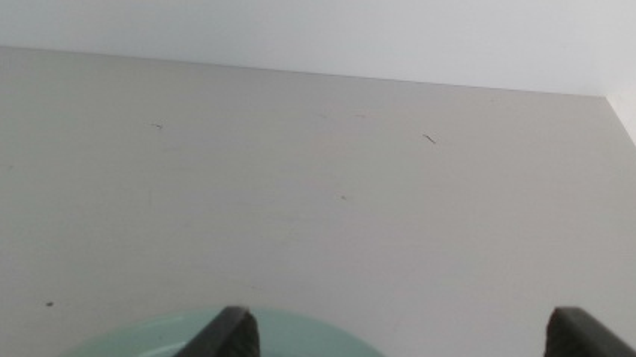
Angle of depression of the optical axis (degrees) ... 32 deg
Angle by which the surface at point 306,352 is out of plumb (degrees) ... 55 deg
